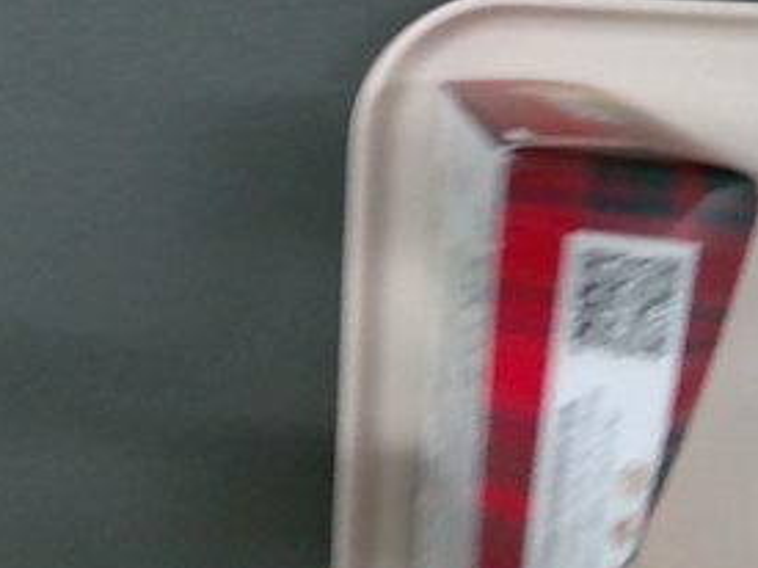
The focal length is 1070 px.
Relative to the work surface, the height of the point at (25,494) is 0 inches.
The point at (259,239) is 0 inches above the work surface.
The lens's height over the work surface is 10 inches.
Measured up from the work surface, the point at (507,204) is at 4 inches.
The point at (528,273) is 4 inches above the work surface.
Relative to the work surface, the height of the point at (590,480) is 5 inches.
